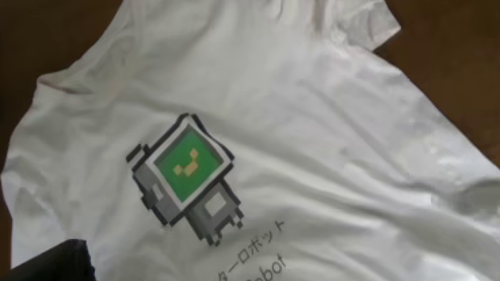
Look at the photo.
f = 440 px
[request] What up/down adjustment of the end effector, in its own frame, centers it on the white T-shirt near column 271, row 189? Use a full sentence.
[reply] The TCP, moving up or down in the end effector's frame to center on the white T-shirt near column 271, row 189, needs to go 19.2 cm down.
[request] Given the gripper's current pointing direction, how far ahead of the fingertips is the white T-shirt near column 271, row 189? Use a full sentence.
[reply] Moving straight along its axis, the tool tip reaches the level of the white T-shirt near column 271, row 189 after 29.8 cm.
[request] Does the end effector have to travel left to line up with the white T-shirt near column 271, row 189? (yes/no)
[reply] yes
